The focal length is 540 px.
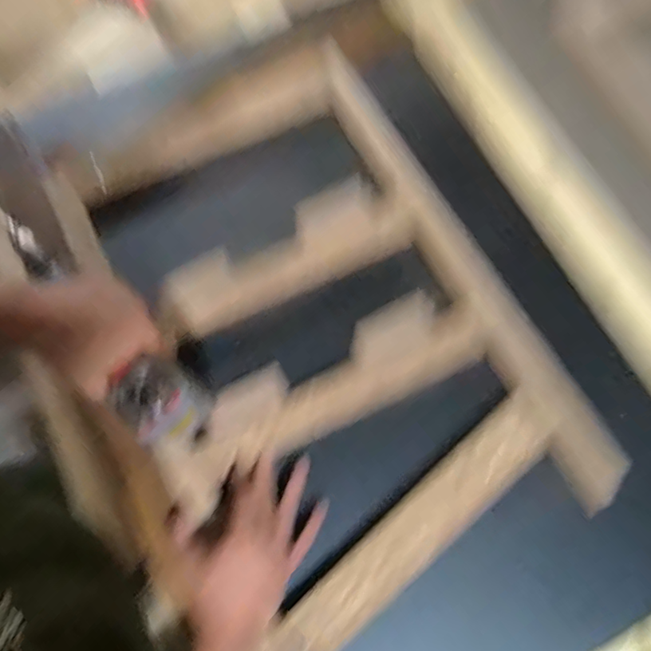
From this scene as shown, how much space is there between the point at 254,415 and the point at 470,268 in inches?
10.75

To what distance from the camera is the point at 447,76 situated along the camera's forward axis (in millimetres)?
729

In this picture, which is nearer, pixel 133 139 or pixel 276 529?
pixel 276 529

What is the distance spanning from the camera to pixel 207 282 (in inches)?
22.26

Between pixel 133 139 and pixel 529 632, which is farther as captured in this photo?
pixel 133 139

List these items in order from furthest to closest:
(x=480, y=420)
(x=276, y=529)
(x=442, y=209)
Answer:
(x=442, y=209) > (x=480, y=420) > (x=276, y=529)

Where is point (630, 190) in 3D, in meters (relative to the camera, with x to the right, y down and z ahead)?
(0.358, -0.158, 0.664)

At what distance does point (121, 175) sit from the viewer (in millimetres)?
617

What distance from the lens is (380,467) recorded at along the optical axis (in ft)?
1.775

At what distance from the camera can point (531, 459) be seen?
1.712 feet

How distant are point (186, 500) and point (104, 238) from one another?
29.3 centimetres

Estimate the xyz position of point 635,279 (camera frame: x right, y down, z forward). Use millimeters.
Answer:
(350, -51, 636)

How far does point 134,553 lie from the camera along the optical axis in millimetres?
504

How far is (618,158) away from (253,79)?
448 mm

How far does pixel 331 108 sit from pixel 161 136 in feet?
0.669

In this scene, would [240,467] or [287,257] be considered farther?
[287,257]

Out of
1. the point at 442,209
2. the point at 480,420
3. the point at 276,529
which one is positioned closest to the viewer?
the point at 276,529

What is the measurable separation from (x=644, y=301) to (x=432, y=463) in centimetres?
31.1

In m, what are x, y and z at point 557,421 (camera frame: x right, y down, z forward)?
(0.225, 0.095, 0.536)

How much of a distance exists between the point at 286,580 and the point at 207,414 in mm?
171

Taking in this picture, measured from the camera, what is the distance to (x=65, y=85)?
68.2 cm

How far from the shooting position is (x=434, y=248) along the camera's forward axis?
0.589 m

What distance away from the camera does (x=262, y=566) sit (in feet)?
1.535
